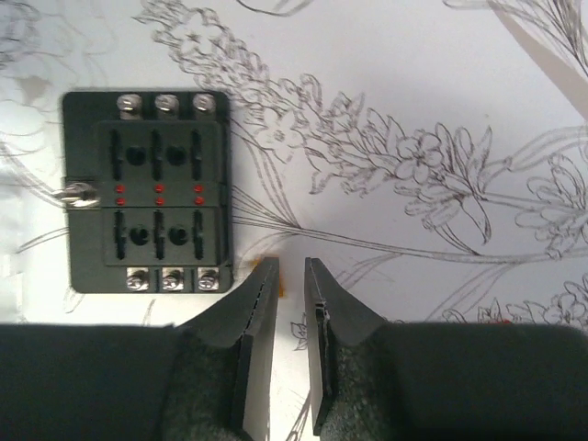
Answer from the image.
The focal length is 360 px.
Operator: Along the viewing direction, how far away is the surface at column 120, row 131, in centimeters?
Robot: ~13.4 centimeters.
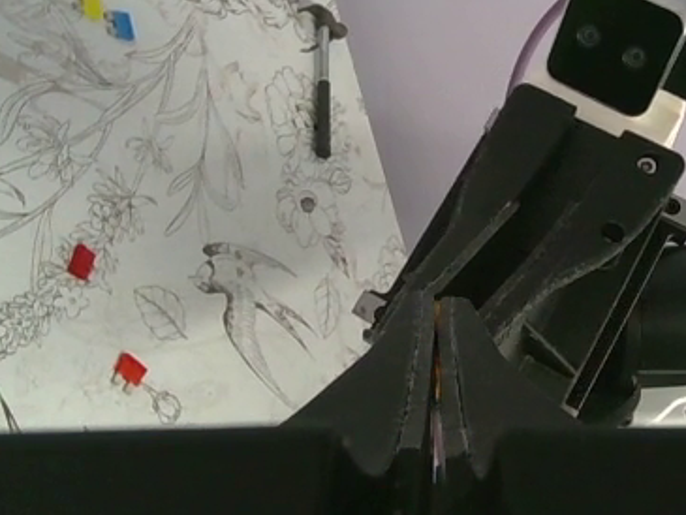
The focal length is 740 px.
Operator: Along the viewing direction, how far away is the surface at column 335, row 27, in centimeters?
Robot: ~75.1 centimeters.
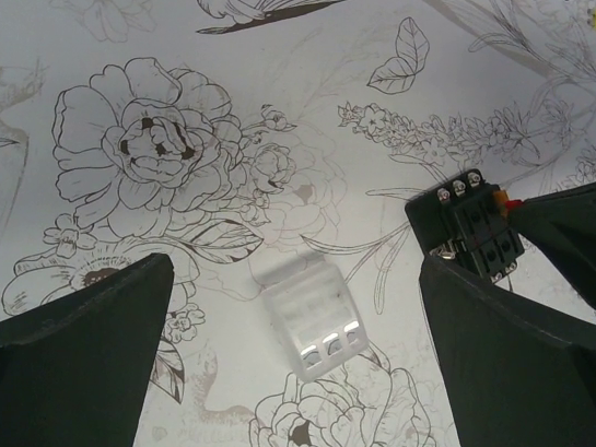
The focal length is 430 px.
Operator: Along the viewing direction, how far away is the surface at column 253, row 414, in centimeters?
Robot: ~26.4 centimeters.
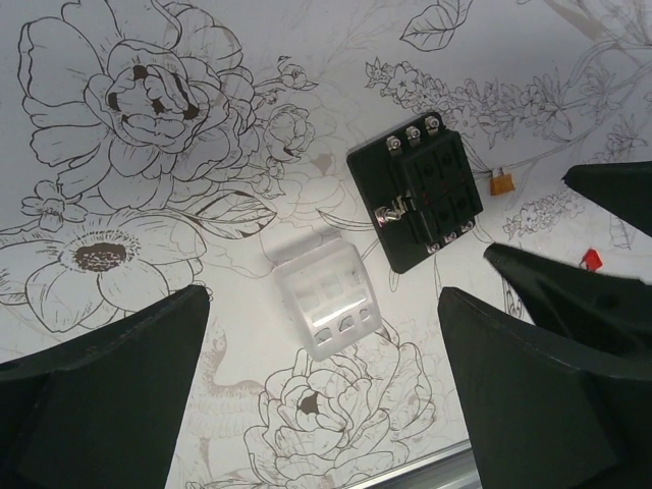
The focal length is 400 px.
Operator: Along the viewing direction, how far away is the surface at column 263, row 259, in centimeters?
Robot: ~23.1 centimeters.
